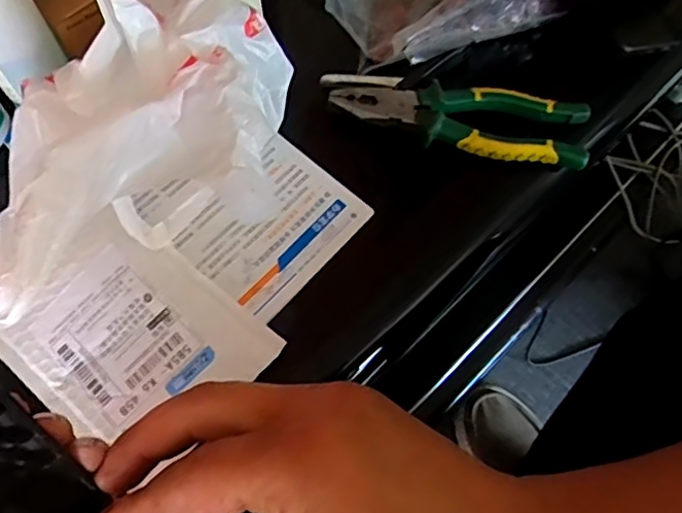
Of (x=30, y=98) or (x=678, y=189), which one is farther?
(x=678, y=189)

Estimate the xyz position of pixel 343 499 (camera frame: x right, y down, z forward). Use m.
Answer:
(0.001, 0.065, 0.165)

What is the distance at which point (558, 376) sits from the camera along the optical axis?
31.15 inches

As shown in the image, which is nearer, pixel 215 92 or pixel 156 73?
pixel 215 92

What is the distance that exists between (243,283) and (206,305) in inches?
1.20

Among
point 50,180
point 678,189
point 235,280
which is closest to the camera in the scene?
point 50,180

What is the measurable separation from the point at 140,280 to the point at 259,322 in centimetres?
8.3

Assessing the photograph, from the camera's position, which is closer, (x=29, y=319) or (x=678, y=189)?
(x=29, y=319)

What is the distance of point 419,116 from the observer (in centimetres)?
45.0

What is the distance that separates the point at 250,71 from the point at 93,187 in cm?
14.9

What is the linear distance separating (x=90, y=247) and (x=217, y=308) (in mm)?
97

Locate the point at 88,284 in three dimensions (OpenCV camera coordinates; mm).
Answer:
(-165, 19, 406)

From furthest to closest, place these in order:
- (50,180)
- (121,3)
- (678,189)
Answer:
(678,189) > (121,3) > (50,180)

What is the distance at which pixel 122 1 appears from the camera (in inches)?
13.39

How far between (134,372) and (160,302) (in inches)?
1.82

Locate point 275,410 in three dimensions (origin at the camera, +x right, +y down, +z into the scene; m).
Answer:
(-0.021, 0.049, 0.197)

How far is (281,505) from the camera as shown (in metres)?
0.17

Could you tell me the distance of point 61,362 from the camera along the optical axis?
39.6 cm

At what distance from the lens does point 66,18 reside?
44.1 cm

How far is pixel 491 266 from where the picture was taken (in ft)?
2.79

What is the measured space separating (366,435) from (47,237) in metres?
0.21

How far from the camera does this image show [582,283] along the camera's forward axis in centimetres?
80.6

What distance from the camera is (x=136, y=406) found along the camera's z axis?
37.9 cm
